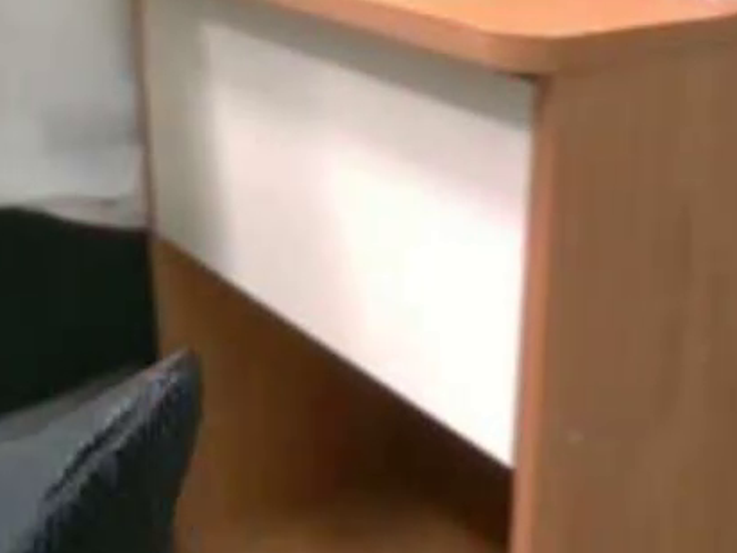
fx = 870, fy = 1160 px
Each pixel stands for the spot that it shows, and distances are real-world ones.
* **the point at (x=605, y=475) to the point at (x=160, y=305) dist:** 38.2 cm
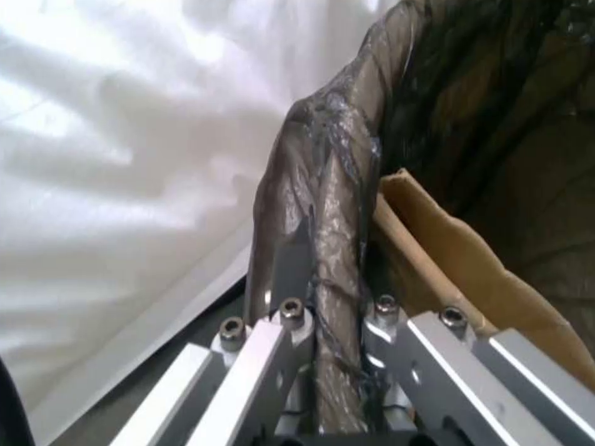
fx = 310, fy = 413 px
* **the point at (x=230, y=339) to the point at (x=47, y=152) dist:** 19.1 cm
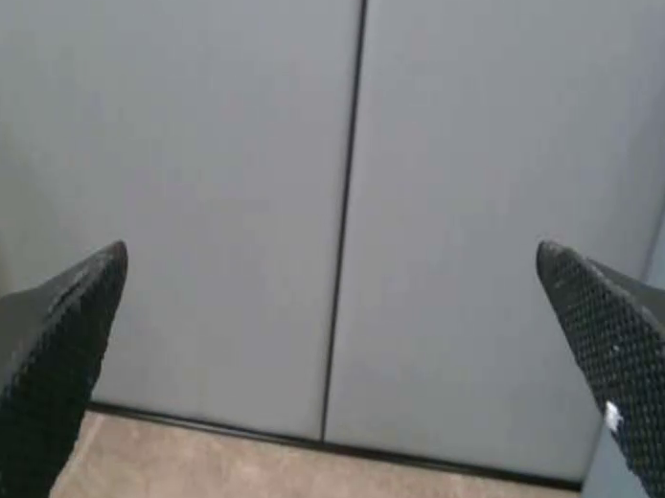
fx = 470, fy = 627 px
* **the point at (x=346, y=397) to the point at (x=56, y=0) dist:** 58.7 cm
